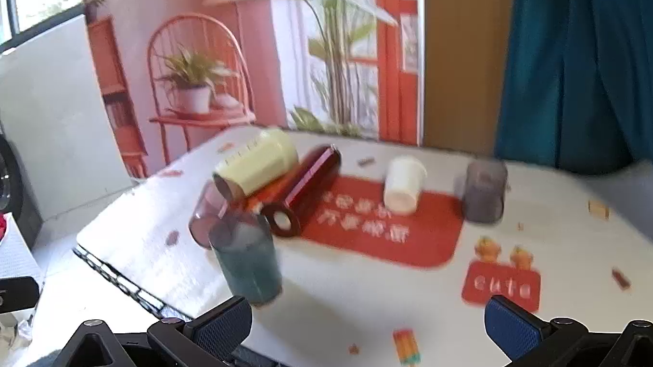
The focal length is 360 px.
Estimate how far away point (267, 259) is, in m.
0.380
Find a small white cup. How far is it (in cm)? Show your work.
Position in the image: (404, 180)
Opposite edges: (394, 213), (411, 156)
Size in the image = sqrt((411 - 394)^2 + (213 - 156)^2) = 59 px
Real size: about 9.1 cm
Depth = focal length * real size / size in the image = 360 * 9.1 / 59 = 55.5 cm
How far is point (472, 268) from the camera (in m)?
0.436
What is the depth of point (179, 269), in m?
0.449
